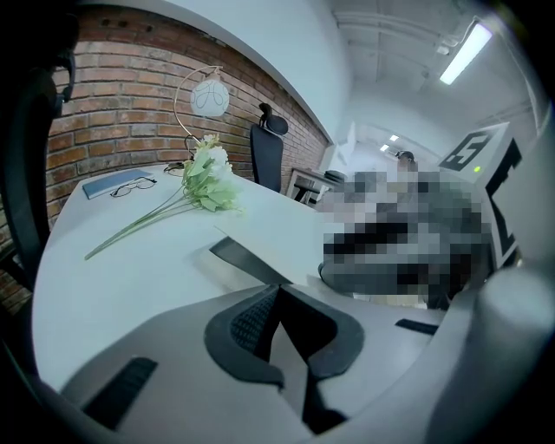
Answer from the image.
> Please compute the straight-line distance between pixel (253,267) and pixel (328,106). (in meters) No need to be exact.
2.11 m.
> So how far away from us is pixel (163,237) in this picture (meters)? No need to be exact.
0.15 m.
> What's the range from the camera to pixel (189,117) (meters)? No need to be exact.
0.47 m.
